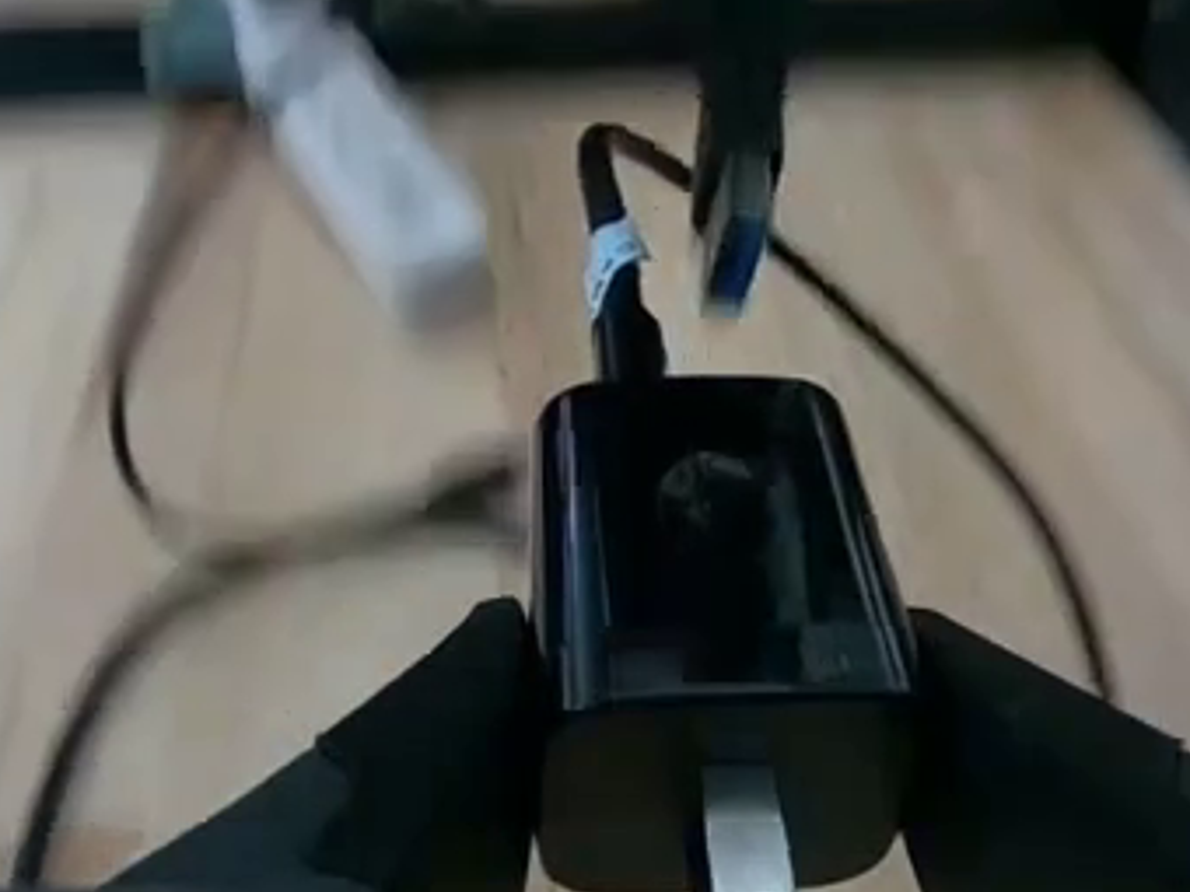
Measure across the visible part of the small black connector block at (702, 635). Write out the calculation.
Physical size: about 3.0 cm
Edges: (541, 640), (909, 629)
Size in the image = sqrt((909 - 541)^2 + (640 - 629)^2) = 368 px
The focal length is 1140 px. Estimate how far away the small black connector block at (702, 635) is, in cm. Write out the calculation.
Depth = focal length * physical size / size in the image = 1140 * 3.0 / 368 = 9.3 cm
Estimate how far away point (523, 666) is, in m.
0.09
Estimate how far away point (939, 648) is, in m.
0.09
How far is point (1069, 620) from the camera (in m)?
0.31
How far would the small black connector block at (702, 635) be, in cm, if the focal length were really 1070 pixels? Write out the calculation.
Depth = focal length * physical size / size in the image = 1070 * 3.0 / 368 = 8.7 cm
